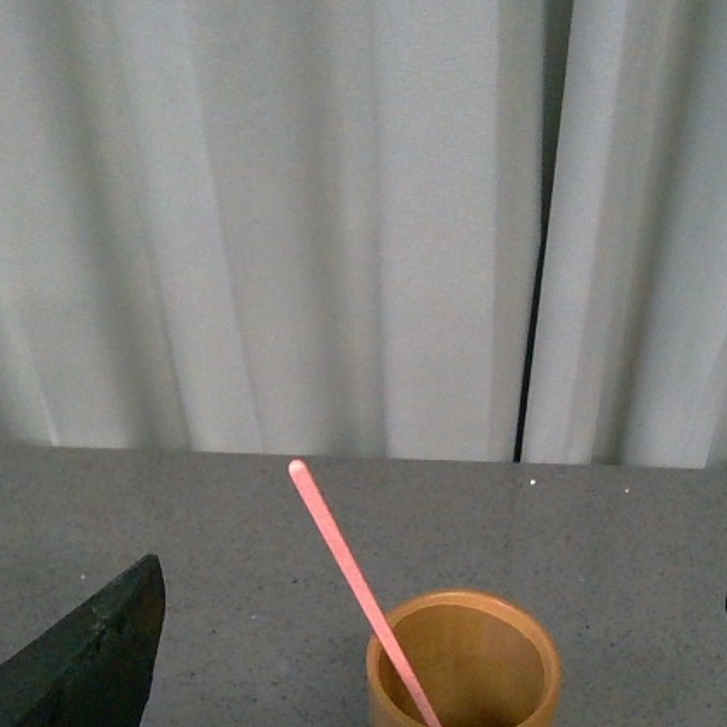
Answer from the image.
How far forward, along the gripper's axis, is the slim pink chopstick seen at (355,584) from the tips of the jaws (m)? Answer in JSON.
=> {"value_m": 0.130}
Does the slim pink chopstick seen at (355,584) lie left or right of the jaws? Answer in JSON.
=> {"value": "left"}
